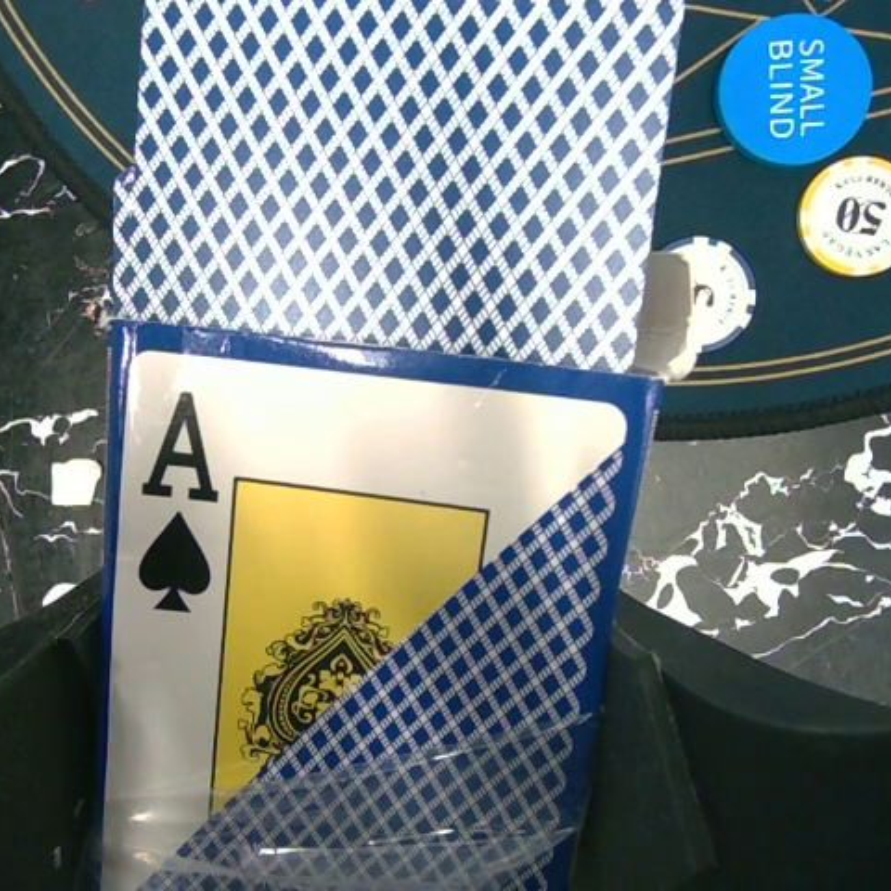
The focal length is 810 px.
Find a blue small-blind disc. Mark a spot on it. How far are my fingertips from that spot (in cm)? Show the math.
Where the fingertips would meet: pixel (345, 557), depth ≈ 14.9 cm
Blue small-blind disc: pixel (795, 91), depth ≈ 26.9 cm
Ahead = object depth - fingertip depth = 26.9 - 14.9 = 12.0 cm
Right of the fingertips ≈ 15.0 cm
Down from the fingertips ≈ -14.1 cm
Straight-line distance = √(ahead² + right² + down²) = √(12.0² + 15.0² + (-14.1)²) = 23.8 cm
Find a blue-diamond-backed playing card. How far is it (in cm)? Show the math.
Position in the image: (385, 193)
Opposite edges: (139, 131), (655, 187)
Apparent size = √((655 - 139)² + (187 - 131)²) = 519 px
Physical size ≈ 6.0 cm
Depth = focal length × physical size / apparent size = 810 × 6.0 / 519 = 9.4 cm
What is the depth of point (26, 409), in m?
0.30
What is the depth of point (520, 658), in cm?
9.6
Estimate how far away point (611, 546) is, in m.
0.09
